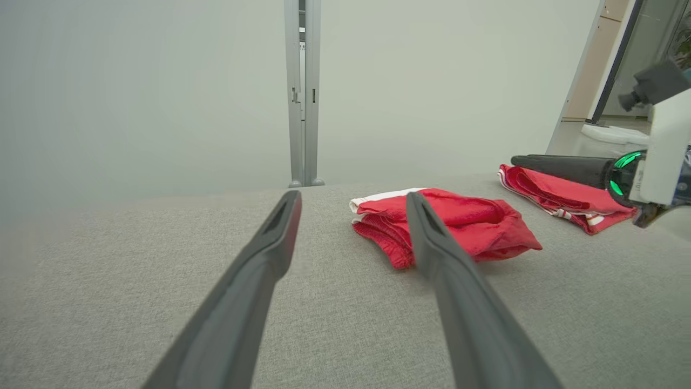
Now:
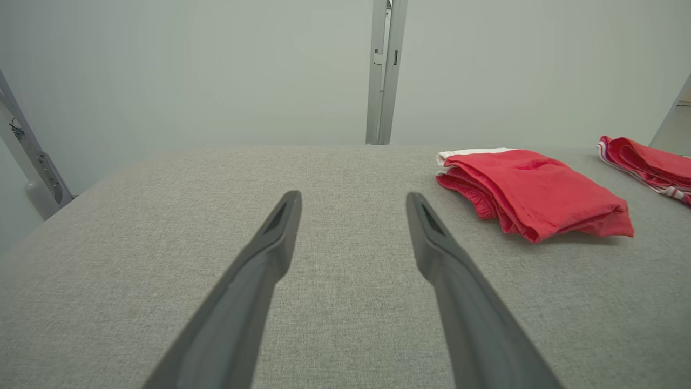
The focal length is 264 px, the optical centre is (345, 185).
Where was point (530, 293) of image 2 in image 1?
[446, 351]
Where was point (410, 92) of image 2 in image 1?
[332, 128]
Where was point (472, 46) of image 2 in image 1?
[384, 84]
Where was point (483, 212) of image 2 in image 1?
[397, 262]
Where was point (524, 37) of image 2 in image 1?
[429, 75]
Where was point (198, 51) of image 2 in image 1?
[88, 92]
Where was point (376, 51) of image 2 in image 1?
[293, 89]
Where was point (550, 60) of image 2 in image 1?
[453, 94]
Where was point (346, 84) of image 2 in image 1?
[265, 122]
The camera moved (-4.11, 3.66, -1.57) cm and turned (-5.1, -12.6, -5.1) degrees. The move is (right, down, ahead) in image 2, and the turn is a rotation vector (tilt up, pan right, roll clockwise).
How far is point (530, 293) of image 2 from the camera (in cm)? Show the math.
In image 1: (446, 351)
Lens distortion: small
Corrected for the turn = (446, 351) rotated by (5.1, 12.6, 5.1) degrees = (496, 347)
Shift in y = 347 - 293 = 54 px
Pixels from centre = 347 - 185 = 162 px
Depth = (focal length · move down - pixels from centre · move ahead) / shift = (264 · 3.66 - 162 · (-1.57)) / 54 = (966.24 - (-254.34)) / 54 = 1220.58 / 54 = 22.6 cm
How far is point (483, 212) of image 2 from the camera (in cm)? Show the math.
In image 1: (397, 262)
Lens distortion: small
Corrected for the turn = (397, 262) rotated by (5.1, 12.6, 5.1) degrees = (452, 248)
Shift in y = 248 - 212 = 36 px
Pixels from centre = 248 - 185 = 63 px
Depth = (focal length · move down - pixels from centre · move ahead) / shift = (264 · 3.66 - 63 · (-1.57)) / 36 = (966.24 - (-98.91)) / 36 = 1065.15 / 36 = 29.6 cm
